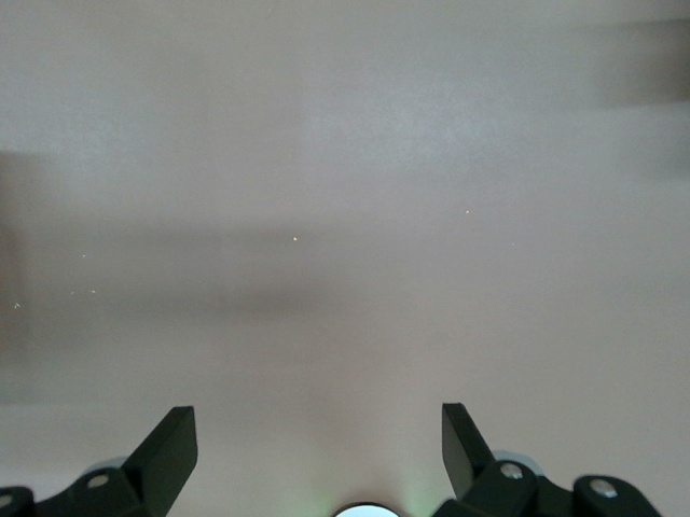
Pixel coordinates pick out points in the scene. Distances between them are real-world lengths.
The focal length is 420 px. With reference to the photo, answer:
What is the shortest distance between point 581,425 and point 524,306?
0.227 m

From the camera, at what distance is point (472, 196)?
0.580 metres

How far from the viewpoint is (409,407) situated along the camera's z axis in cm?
65.3

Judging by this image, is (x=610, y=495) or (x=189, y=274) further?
(x=189, y=274)

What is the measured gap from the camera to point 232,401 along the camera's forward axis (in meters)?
0.657

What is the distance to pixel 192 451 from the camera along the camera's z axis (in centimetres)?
14.8

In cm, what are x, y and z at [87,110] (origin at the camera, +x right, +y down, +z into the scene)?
(-35.5, -20.5, 56.4)

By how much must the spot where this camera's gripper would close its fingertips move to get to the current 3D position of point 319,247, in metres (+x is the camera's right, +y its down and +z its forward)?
(-0.029, -0.078, 0.436)

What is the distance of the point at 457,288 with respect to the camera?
1.999 feet

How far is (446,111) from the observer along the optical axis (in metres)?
0.555

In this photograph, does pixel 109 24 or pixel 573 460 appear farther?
pixel 573 460

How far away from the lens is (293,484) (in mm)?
689

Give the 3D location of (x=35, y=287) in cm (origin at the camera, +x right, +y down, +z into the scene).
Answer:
(-47.0, 4.0, 62.1)

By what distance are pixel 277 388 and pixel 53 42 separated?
57.1 cm

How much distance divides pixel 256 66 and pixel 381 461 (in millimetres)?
624

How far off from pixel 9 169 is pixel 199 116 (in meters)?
0.285

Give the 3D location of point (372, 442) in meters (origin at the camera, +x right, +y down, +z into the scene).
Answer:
(0.040, 0.293, 0.669)

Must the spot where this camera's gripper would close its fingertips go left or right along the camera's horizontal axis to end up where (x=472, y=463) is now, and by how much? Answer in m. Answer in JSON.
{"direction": "right", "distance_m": 0.045}

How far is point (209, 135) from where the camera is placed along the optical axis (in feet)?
1.864

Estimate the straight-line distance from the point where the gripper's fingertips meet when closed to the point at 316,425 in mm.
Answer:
542

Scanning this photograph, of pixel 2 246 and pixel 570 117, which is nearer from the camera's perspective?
pixel 570 117

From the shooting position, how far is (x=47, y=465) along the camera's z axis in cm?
69.1

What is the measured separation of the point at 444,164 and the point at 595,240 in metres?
0.244

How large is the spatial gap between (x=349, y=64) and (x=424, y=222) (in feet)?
0.767

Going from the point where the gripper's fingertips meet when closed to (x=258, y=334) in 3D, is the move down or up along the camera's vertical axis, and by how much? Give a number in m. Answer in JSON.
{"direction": "down", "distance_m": 0.053}

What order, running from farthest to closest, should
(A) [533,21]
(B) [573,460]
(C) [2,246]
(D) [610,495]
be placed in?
(B) [573,460] > (C) [2,246] > (A) [533,21] > (D) [610,495]

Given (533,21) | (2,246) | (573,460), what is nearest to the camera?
(533,21)
